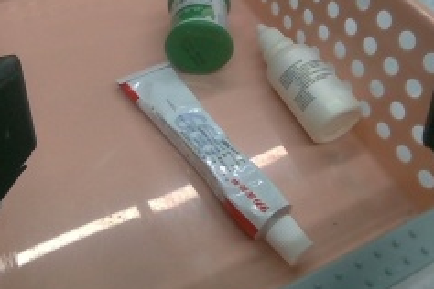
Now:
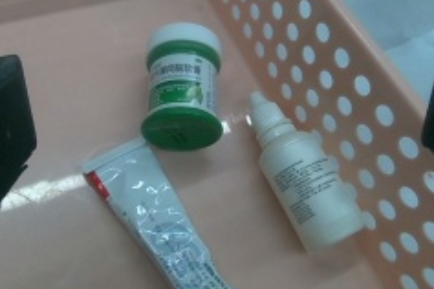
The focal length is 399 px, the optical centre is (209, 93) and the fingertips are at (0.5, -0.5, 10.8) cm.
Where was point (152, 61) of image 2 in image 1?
out of view
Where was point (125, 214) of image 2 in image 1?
[153, 109]
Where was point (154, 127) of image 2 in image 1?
[175, 41]
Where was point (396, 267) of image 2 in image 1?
[391, 142]
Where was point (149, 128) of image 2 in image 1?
[171, 45]
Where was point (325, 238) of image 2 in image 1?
[323, 116]
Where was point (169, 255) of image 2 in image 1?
[191, 133]
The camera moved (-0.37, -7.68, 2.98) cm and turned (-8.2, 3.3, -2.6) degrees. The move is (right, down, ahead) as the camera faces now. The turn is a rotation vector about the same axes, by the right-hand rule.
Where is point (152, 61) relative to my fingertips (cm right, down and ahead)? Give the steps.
Same point in image 1: out of view, so can't triangulate
Depth by eye ≈ 20.0 cm
Right of the camera = (x - centre x) · depth / focal length = (152 - 209) · 20.0 / 399 = -2.9 cm
Down from the camera = (y - centre y) · depth / focal length = (61 - 93) · 20.0 / 399 = -1.6 cm
Offset = (right, down, depth) - fingertips = (-2.9, -1.6, 20.0) - (0.5, -0.5, 10.8) = (-3.4, -1.1, 9.2) cm
Between the fingers? no
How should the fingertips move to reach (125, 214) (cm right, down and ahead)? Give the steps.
Same point in image 1: (153, 109)
Lens distortion: small
Corrected for the turn = (153, 109) rotated by (8.2, -3.3, 2.6) degrees = (130, 48)
Shift in y = 48 - 214 = -166 px
Pixels from centre = 48 - 93 = -45 px
Depth = (focal length · move down - pixels from centre · move ahead) / shift = (399 · (-7.68) - (-45) · 2.98) / (-166) = (-3064.32 - (-134.1)) / (-166) = -2930.22 / (-166) = 17.7 cm
Right of the camera = (x - centre x) · depth / focal length = (125 - 209) · 17.7 / 399 = -3.7 cm
Down from the camera = (y - centre y) · depth / focal length = (214 - 93) · 17.7 / 399 = 5.4 cm
Offset = (right, down, depth) - fingertips = (-3.7, 5.4, 17.7) - (0.5, -0.5, 10.8) = (-4.2, 5.9, 6.9) cm
Between the fingers? no
